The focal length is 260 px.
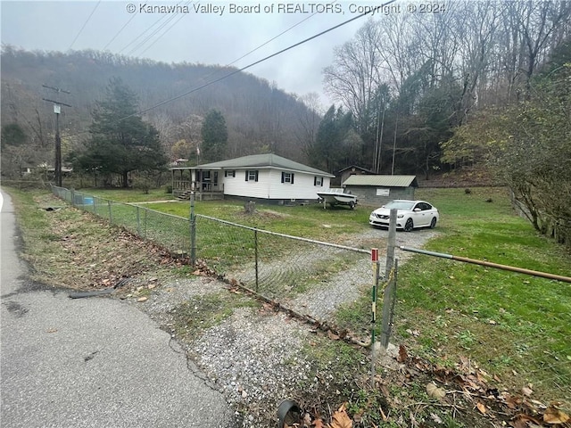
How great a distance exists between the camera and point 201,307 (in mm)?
3986

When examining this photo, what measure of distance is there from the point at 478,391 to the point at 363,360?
104 cm

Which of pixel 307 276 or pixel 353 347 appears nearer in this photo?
pixel 353 347

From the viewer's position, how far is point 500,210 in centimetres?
2130

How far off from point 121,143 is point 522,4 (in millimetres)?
46924

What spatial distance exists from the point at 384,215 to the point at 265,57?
8.51 metres

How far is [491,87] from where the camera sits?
31422 mm

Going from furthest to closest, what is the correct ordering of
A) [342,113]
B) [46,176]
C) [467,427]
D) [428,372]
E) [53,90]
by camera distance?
1. [342,113]
2. [46,176]
3. [53,90]
4. [428,372]
5. [467,427]

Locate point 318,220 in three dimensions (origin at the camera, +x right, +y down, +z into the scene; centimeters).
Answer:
(178, 36, 1403)

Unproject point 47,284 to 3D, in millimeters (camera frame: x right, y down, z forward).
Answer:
(-4295, 1281, 4777)

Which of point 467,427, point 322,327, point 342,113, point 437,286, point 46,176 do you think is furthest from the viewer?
point 342,113

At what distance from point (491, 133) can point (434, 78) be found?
3028 cm

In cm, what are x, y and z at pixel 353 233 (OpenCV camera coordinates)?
(283, 79, 1095)

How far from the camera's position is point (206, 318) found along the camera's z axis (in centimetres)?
366

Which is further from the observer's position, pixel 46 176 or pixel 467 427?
pixel 46 176

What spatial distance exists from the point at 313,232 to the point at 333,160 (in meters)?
31.1

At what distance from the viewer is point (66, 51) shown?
1861 centimetres

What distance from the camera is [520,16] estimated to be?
28969mm

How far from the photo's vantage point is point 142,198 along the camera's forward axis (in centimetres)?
2205

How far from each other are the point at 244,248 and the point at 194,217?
2146 mm

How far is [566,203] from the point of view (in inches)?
292

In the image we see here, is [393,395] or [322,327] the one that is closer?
[393,395]

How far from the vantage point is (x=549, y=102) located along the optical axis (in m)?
6.86
